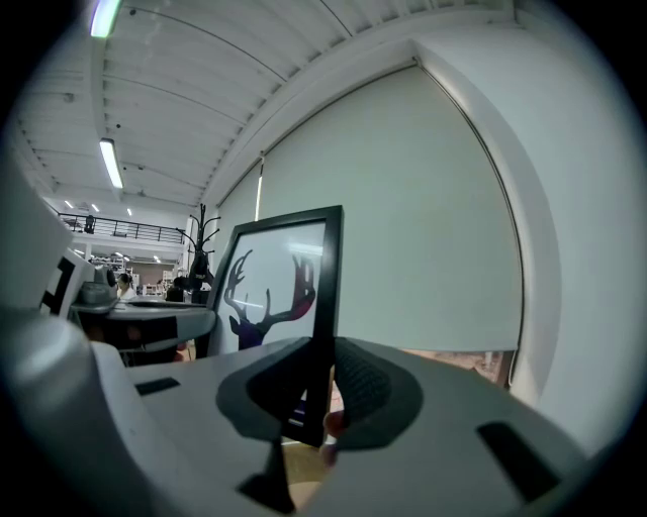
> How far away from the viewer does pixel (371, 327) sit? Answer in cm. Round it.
65 cm
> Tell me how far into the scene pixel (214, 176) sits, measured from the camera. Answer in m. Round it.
2.01 m
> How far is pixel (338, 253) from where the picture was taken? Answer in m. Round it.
0.13 m
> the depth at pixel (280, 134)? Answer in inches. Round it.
53 in
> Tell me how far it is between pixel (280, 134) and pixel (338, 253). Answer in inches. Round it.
74 in
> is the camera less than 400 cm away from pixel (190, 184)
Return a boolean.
true
